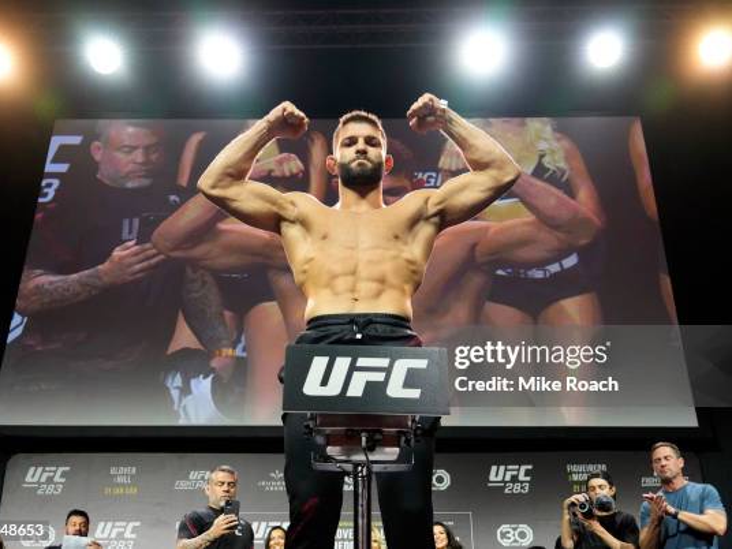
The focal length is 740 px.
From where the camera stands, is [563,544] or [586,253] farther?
[586,253]

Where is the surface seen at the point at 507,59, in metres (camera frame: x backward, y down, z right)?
(-7.56, -2.18, 1.43)

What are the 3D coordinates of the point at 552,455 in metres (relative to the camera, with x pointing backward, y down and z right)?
(-6.76, 1.64, 1.69)

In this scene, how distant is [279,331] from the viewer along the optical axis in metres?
6.39

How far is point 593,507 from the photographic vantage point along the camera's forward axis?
429 cm

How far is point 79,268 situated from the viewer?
6.70 metres

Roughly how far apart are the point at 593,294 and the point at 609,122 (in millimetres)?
1844

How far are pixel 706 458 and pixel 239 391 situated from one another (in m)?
4.22

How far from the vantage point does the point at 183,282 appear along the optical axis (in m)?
6.60

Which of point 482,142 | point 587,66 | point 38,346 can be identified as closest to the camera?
point 482,142

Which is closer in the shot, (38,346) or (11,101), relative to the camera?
(38,346)

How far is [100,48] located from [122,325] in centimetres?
283

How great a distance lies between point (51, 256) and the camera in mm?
6743

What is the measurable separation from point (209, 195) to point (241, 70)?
500 cm

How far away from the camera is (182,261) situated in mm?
6666

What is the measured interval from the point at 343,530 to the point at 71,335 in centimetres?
290

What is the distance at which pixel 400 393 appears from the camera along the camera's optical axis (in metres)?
2.05

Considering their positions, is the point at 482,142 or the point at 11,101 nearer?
the point at 482,142

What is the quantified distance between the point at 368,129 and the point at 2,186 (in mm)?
5891

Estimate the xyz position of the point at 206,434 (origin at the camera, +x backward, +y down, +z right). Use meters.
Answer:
(-6.21, 1.34, -1.33)

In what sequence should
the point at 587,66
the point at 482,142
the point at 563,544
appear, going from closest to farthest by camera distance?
1. the point at 482,142
2. the point at 563,544
3. the point at 587,66

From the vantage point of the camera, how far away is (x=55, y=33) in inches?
282

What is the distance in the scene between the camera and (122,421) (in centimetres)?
620
